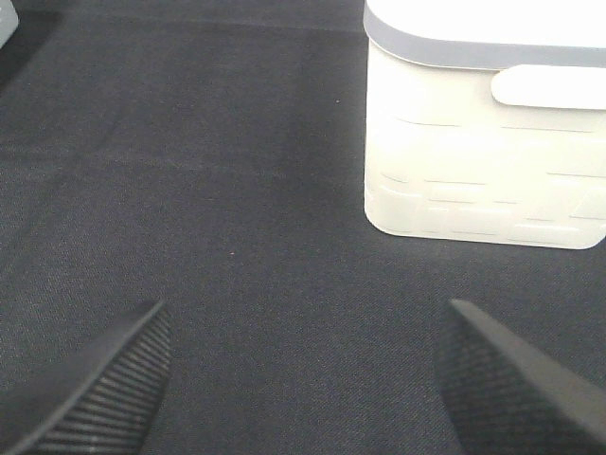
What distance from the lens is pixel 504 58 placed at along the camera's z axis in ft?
0.939

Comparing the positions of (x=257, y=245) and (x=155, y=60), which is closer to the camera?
(x=257, y=245)

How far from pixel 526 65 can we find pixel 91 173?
41.0 cm

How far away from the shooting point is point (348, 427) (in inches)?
13.28

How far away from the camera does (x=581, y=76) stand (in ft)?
0.936

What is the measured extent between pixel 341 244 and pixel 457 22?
0.712 ft

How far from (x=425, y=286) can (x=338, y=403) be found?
127 millimetres

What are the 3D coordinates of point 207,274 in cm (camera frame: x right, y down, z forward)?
(-8.4, 5.5, 41.6)

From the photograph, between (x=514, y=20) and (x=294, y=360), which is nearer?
(x=514, y=20)

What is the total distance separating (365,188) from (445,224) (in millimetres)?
93

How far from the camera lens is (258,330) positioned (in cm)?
38.3

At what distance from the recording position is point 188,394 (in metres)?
0.350

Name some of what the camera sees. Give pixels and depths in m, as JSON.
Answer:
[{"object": "black table cover", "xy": [190, 190], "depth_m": 0.479}, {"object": "white basket", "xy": [473, 161], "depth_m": 0.362}]

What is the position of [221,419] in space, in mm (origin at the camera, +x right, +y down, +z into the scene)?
(-58, 148, 340)

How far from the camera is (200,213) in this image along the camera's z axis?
18.08 inches

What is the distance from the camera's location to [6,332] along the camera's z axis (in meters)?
0.380

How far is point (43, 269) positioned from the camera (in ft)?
1.366
